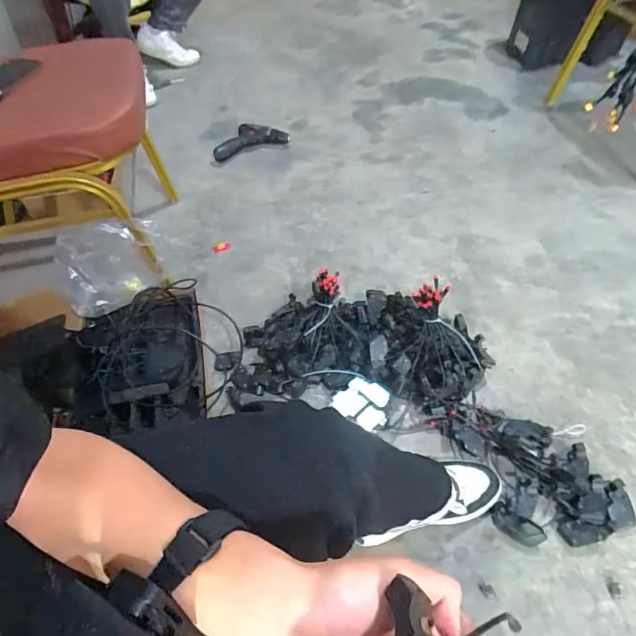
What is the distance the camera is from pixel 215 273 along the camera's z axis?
1.187 metres

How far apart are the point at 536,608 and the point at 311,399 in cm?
51.2

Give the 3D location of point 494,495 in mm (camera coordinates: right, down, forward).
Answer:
(298, 304, 771)

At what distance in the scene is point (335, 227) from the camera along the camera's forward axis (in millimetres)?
1256

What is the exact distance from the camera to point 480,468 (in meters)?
0.796

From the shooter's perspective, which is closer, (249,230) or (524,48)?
(249,230)

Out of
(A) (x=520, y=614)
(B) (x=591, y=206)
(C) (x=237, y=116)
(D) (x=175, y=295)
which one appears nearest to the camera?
(A) (x=520, y=614)

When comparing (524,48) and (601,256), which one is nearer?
(601,256)

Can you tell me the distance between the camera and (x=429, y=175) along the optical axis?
136.1cm

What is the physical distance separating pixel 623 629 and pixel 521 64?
6.160 feet

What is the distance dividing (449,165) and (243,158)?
0.663 metres

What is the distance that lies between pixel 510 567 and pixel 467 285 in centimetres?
62.8

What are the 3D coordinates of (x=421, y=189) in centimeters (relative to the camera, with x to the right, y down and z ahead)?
(29.6, -37.0, 133.9)

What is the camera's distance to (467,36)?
2.042 meters

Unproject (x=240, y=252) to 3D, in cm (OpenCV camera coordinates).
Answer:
(-22.2, -18.1, 123.2)

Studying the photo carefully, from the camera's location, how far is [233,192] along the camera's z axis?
4.497 ft

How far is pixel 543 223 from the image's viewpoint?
1260 mm

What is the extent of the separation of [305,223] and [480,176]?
0.546 m

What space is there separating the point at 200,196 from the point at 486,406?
1005 mm

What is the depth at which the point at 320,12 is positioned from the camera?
6.810ft

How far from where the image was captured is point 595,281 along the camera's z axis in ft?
3.680

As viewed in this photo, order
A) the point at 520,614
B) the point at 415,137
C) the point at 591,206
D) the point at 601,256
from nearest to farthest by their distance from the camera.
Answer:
the point at 520,614
the point at 601,256
the point at 591,206
the point at 415,137

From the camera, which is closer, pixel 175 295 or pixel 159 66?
pixel 175 295
